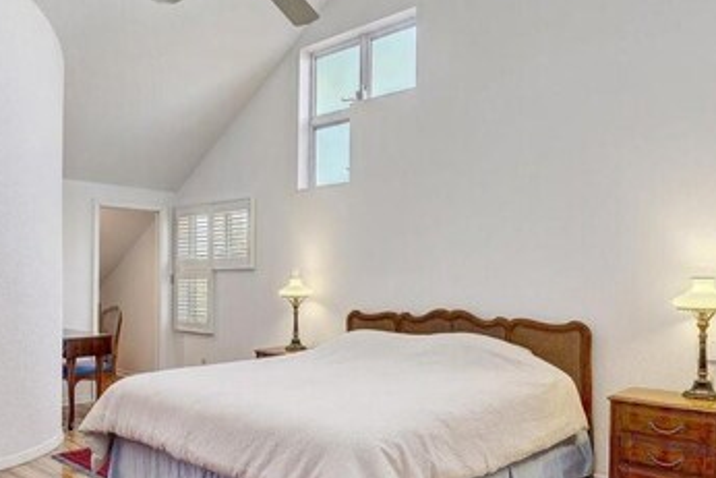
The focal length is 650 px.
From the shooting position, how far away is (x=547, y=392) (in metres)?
3.62

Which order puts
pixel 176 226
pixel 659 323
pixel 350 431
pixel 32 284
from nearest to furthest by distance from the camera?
pixel 350 431 < pixel 659 323 < pixel 32 284 < pixel 176 226

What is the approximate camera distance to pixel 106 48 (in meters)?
5.39

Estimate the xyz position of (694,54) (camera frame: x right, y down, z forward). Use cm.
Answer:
(190, -103, 375)

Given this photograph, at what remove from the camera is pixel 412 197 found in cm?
504

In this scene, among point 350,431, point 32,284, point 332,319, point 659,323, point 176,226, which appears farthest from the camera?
point 176,226

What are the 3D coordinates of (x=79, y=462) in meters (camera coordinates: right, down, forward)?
(-1.93, 1.55, 4.37)

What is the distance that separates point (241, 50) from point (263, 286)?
220cm

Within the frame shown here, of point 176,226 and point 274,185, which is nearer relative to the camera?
point 274,185

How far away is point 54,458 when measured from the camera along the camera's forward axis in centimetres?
449

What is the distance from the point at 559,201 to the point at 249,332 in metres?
3.47

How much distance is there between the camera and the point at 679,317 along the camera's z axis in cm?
371

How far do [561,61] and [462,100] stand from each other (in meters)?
0.76

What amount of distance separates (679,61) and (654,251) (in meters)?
1.10

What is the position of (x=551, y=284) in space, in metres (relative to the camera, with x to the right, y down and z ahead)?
(1.26, 0.31, 4.24)

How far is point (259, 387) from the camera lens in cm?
332

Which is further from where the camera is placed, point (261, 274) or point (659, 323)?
point (261, 274)

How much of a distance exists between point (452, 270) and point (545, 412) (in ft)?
4.82

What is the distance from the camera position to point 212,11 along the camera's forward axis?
5464 millimetres

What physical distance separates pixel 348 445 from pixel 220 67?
4.51 meters

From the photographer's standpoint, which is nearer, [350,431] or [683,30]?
[350,431]

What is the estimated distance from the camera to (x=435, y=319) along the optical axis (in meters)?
4.75

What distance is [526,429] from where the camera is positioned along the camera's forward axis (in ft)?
10.9
